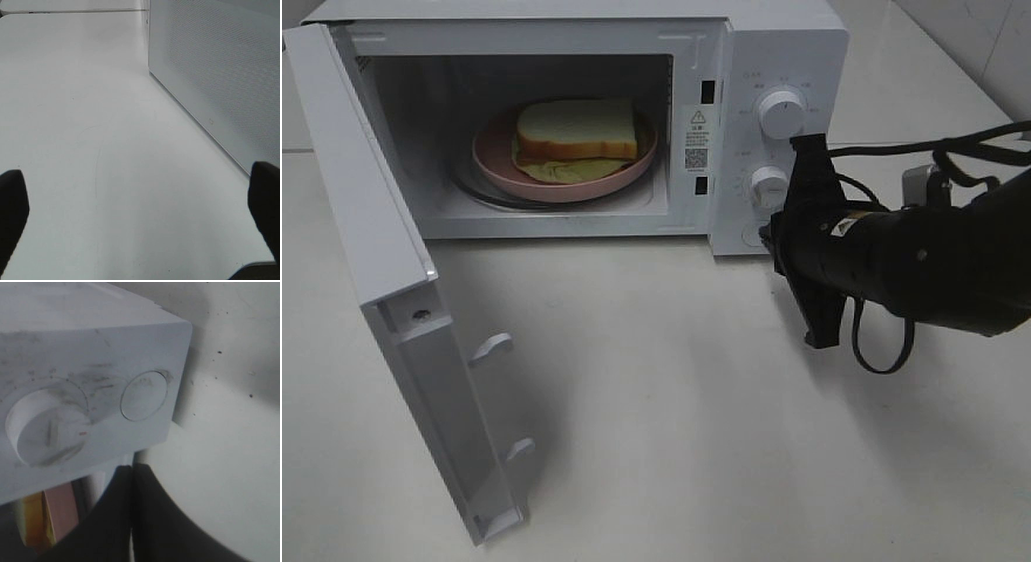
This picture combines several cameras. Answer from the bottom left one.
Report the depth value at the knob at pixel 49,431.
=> That's 133 mm.
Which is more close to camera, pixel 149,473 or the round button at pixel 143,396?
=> The closer one is pixel 149,473.
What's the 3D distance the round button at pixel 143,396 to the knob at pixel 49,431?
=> Straight line: 66 mm.
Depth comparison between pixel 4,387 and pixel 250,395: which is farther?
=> It would be pixel 250,395.
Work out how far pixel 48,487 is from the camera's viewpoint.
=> Approximately 175 mm.
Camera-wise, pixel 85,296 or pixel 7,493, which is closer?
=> That would be pixel 7,493.
